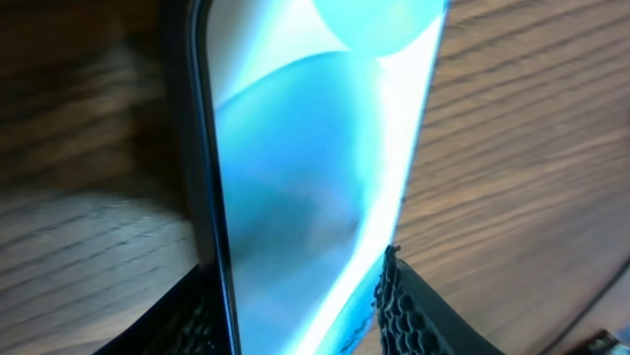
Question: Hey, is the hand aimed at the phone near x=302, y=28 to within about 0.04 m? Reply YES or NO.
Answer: NO

